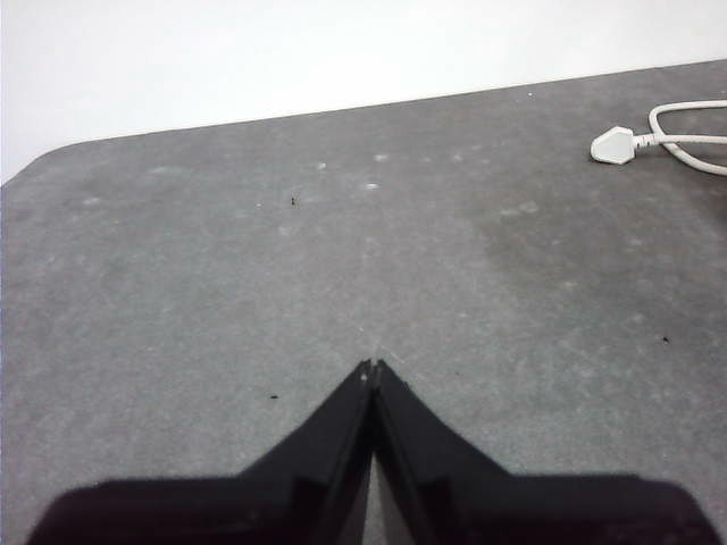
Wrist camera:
camera to the white plug at (x=613, y=145) distance pls
Tell me briefly.
Answer:
It's 482 mm away.
What distance is the surface at (x=526, y=93) from the camera at? Tell me briefly.
Answer:
The surface at (x=526, y=93) sits about 688 mm away.
From the surface at (x=526, y=93), how far is the white plug at (x=613, y=145)? Tell me briefly.
Answer:
Around 240 mm.
How far does the camera sit from the surface at (x=537, y=310)? Tell me briefly.
Answer:
Maybe 323 mm.
